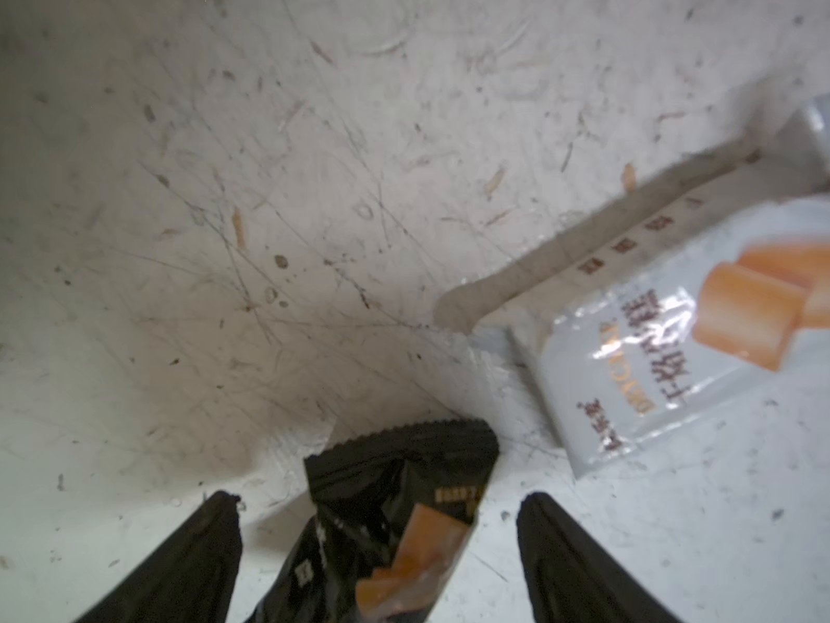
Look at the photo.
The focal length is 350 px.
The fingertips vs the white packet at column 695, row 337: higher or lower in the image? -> Lower
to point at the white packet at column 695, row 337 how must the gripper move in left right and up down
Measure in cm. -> Right 7.1 centimetres / up 4.7 centimetres
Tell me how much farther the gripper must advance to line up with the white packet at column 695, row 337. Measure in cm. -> ~0.6 centimetres
